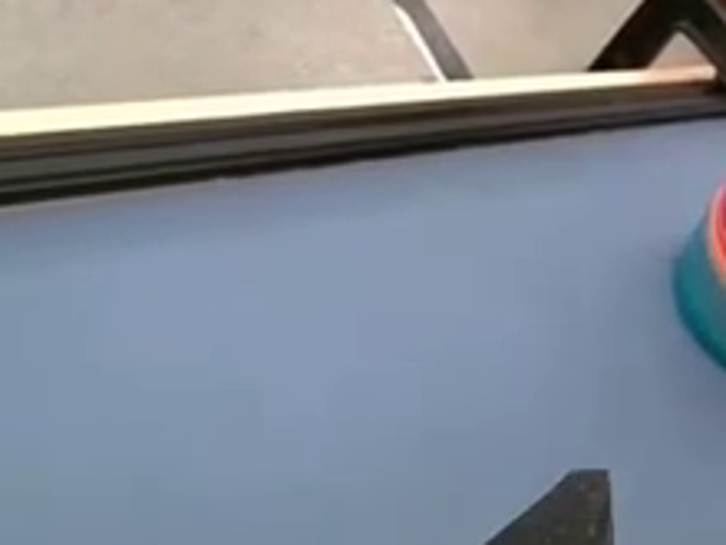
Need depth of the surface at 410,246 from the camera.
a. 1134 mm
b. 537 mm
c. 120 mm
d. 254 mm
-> b. 537 mm
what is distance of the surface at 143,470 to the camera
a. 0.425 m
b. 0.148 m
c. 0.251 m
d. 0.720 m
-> a. 0.425 m
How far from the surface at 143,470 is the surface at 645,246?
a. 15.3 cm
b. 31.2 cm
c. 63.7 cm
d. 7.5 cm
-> b. 31.2 cm
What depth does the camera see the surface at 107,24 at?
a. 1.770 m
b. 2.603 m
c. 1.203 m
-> a. 1.770 m
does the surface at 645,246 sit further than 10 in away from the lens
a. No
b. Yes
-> b. Yes
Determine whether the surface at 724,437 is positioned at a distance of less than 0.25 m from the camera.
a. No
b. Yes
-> a. No
